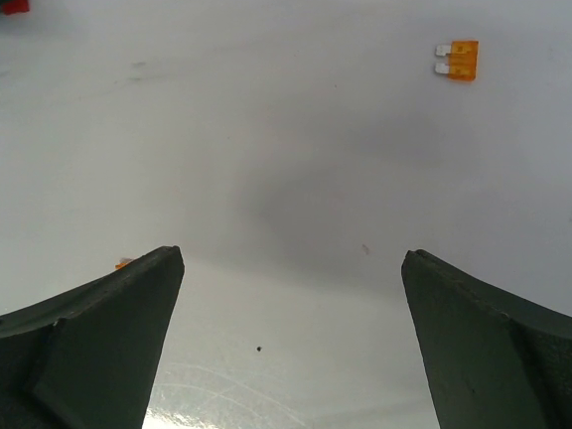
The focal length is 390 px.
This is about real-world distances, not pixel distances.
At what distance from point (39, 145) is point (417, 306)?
0.194 m

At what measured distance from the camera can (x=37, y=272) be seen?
0.198 m

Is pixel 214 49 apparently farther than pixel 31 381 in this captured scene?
Yes

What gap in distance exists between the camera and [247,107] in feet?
0.627

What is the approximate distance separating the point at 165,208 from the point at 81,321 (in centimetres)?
11.1

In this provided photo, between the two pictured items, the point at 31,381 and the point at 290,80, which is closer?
the point at 31,381

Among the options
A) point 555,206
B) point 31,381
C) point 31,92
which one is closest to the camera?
point 31,381

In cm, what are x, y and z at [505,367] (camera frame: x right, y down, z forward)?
(4.2, 2.9, 7.3)

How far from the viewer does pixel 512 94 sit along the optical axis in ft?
0.593

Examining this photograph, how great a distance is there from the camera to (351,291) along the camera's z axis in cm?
18.5

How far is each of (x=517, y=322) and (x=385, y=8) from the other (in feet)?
0.542

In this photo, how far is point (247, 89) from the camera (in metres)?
0.191

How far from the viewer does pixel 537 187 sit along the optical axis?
0.588ft

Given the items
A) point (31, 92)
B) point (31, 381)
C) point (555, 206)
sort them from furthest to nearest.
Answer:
point (31, 92), point (555, 206), point (31, 381)

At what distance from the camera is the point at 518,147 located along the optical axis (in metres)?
0.180

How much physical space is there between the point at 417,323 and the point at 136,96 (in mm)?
166

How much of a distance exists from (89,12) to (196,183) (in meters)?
0.104

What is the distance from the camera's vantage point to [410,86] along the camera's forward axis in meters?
0.185

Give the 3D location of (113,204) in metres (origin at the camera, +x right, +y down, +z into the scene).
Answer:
(-0.085, -0.005, 0.196)

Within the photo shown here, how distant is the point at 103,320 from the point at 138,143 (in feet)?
0.393

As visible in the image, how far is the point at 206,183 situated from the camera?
19.2cm

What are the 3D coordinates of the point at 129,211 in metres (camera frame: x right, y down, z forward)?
(-0.077, -0.002, 0.195)
